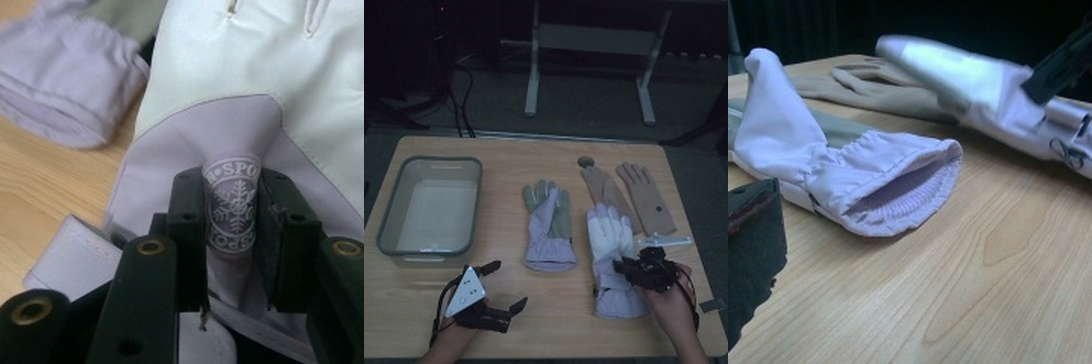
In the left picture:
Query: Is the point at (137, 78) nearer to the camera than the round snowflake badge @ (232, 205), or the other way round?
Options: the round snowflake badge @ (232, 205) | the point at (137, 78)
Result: the round snowflake badge @ (232, 205)
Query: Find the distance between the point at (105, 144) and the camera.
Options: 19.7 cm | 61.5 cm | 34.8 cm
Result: 19.7 cm
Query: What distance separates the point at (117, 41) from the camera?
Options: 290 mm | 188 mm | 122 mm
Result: 188 mm
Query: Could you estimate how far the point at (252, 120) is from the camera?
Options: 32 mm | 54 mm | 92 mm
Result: 92 mm
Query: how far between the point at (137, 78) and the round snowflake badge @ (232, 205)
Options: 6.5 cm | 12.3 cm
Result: 12.3 cm
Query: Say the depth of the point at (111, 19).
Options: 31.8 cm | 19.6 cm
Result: 19.6 cm
